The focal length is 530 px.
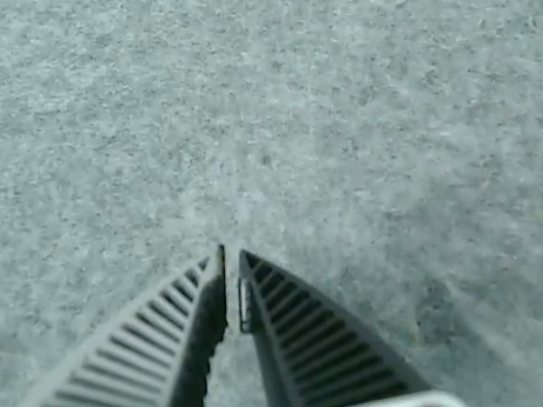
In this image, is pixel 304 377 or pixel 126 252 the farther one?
pixel 126 252

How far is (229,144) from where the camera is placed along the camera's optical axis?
213 mm

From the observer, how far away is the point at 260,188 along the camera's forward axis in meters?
0.207

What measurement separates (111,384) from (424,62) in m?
0.203

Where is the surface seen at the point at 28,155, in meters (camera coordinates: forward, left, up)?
(0.211, 0.095, 0.019)

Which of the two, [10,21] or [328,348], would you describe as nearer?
[328,348]

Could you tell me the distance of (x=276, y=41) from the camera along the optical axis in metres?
0.234

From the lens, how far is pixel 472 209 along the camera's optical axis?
0.212 m

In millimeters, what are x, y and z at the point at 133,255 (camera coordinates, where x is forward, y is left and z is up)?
(195, 50, -19)

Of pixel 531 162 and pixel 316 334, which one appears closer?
pixel 316 334

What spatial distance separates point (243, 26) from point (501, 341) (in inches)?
6.58

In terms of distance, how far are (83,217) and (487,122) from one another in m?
0.171

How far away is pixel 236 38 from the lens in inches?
9.25

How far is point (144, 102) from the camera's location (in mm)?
220

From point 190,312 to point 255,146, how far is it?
0.377 ft

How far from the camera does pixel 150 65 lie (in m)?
0.229

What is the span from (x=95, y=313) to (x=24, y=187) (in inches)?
2.24

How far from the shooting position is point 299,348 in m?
0.098

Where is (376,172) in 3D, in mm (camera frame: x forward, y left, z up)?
(213, -42, 13)

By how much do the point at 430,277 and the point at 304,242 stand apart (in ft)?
0.162

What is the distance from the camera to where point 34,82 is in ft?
0.749
